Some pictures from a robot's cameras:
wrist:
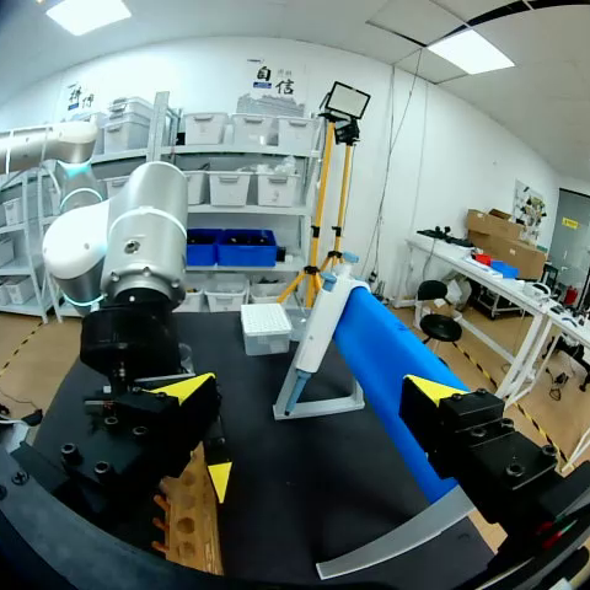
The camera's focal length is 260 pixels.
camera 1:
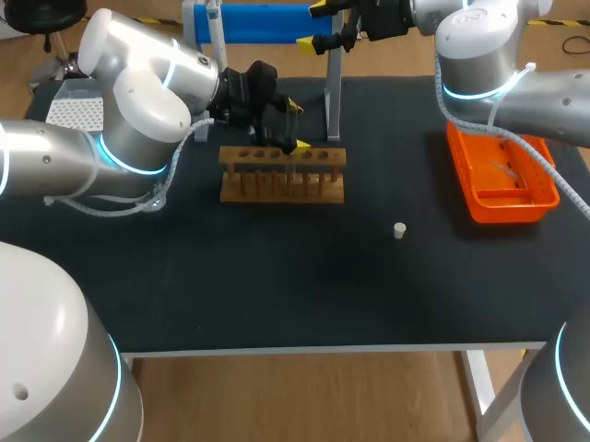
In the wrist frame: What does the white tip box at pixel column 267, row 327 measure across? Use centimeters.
10.8 centimeters
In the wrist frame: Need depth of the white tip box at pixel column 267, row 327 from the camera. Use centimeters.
55.9 centimeters
